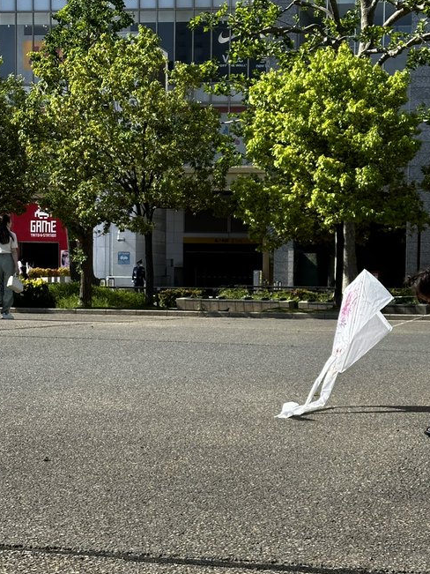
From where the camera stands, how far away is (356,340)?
8.30 meters

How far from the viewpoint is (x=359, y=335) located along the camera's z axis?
8283 millimetres

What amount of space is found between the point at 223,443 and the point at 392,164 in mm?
27681

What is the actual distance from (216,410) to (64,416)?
1312 mm

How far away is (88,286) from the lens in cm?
3443

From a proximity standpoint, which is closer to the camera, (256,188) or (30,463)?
(30,463)

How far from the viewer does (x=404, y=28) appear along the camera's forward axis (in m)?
49.2

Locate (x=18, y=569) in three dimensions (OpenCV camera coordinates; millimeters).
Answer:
(-786, 1125, 4359)

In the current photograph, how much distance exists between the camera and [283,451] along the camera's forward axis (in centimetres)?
729

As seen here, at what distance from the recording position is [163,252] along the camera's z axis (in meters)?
58.6

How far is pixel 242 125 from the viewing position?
37.2m

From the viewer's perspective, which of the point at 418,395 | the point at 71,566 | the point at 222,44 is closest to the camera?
the point at 71,566

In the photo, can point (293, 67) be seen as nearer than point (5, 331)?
No

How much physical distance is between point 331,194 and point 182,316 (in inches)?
252

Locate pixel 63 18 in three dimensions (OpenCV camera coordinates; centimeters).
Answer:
(-543, -956, 3974)

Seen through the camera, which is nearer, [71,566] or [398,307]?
[71,566]

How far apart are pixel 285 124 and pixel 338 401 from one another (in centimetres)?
2501

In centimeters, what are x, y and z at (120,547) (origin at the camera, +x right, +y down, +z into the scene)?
(-41, 112, 472)

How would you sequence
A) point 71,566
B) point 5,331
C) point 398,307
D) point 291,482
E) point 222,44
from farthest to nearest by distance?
point 222,44 > point 398,307 > point 5,331 > point 291,482 > point 71,566

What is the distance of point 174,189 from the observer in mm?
34848

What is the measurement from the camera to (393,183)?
3545 cm

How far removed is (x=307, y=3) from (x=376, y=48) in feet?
9.40

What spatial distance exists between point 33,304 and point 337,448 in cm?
2687
